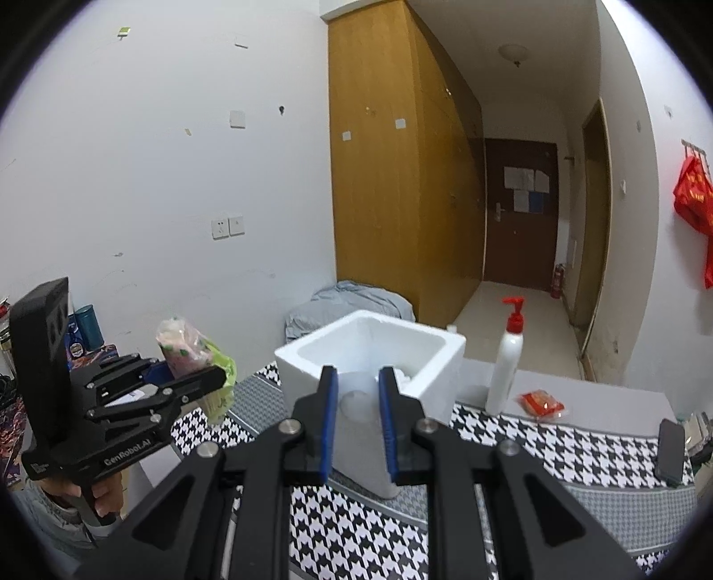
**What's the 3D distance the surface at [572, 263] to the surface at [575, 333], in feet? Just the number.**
3.0

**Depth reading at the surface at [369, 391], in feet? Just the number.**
0.4

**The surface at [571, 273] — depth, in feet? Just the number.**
8.0

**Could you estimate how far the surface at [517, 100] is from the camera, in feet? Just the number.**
7.7

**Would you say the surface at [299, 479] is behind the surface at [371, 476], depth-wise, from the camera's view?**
No

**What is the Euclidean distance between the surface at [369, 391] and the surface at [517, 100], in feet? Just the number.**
13.3

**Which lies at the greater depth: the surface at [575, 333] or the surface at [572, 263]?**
surface at [572, 263]

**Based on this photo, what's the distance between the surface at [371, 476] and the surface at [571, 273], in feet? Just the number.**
10.9

